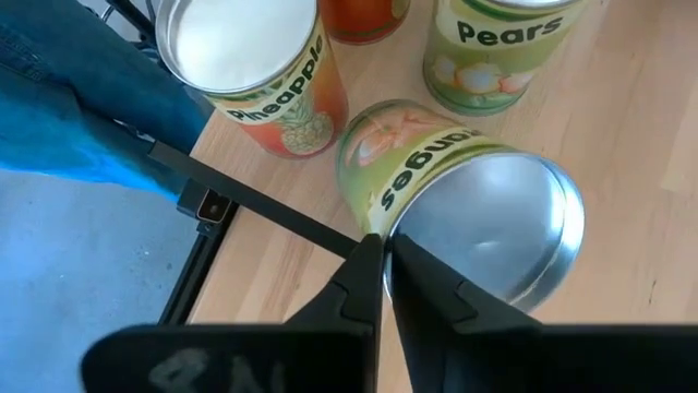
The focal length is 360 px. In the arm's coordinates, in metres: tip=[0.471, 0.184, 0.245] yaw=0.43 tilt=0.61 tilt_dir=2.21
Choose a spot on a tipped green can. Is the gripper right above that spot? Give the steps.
Tipped green can: at (458, 187)
Going straight down, the gripper lands at: (395, 273)
Error right in the picture ≈ 0.026 m
Error up in the picture ≈ 0.022 m
Picture right, in the arm's axes = (cos(yaw), sin(yaw)) = (cos(0.43), sin(0.43)) = (0.909, 0.417)
Picture up, in the arm's axes = (-sin(yaw), cos(yaw)) = (-0.417, 0.909)
Move = error right × picture right + error up × picture up = 0.026 × (0.909, 0.417) + 0.022 × (-0.417, 0.909) = (0.014, 0.031) m
New position = tip + move = (0.471, 0.184) + (0.014, 0.031) = (0.485, 0.215) m
Distance to move = √(0.014² + 0.031²) = 0.034 m
Lined up (within 0.02 m)? 0.034 ≥ 0.02, so no
